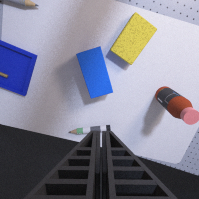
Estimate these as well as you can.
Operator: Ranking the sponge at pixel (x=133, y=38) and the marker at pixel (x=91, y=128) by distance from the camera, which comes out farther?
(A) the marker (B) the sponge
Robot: A
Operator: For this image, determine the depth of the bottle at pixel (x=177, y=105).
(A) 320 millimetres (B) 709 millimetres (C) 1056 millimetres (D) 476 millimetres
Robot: A
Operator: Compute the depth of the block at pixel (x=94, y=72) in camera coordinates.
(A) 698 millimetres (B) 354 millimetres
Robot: B
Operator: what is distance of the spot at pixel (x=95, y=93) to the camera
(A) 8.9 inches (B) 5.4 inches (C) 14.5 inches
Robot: C
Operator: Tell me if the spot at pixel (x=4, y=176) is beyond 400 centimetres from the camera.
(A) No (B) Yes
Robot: A
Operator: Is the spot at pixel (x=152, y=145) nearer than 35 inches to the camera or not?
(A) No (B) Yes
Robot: B
